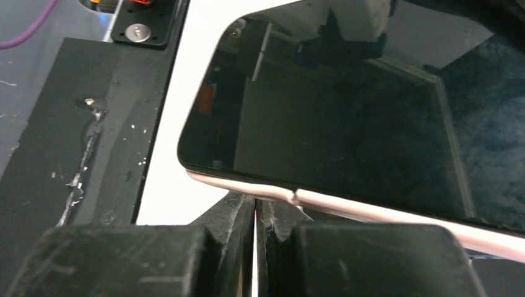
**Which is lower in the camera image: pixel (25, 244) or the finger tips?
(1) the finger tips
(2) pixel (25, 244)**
2

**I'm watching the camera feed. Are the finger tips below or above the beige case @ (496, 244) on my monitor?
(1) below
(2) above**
2

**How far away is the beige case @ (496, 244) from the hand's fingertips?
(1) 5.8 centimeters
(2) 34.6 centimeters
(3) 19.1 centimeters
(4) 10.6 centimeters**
4

